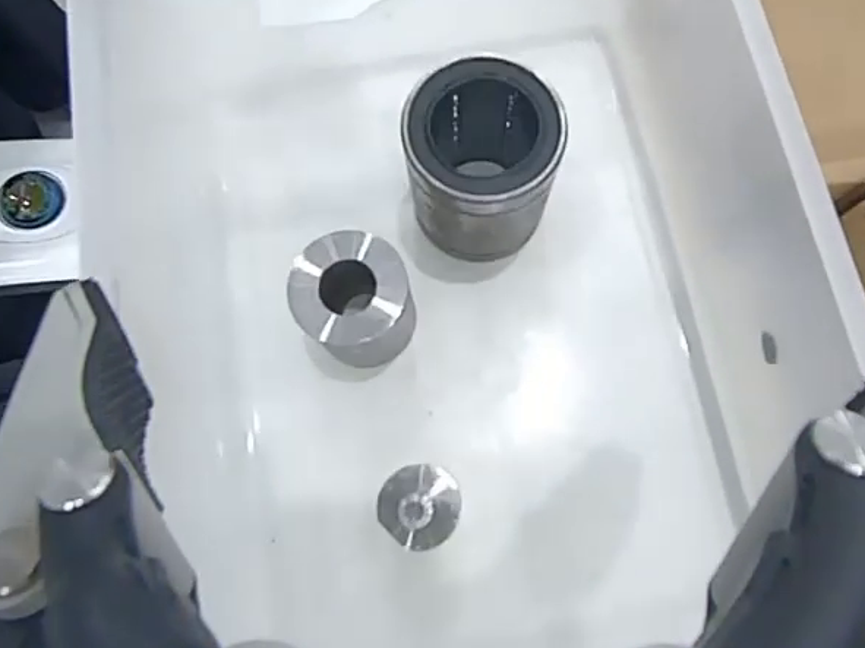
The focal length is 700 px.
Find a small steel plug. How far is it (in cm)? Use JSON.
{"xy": [419, 503], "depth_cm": 24.1}
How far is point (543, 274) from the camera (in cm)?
27.2
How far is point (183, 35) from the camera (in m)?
0.258
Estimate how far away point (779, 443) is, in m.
0.218
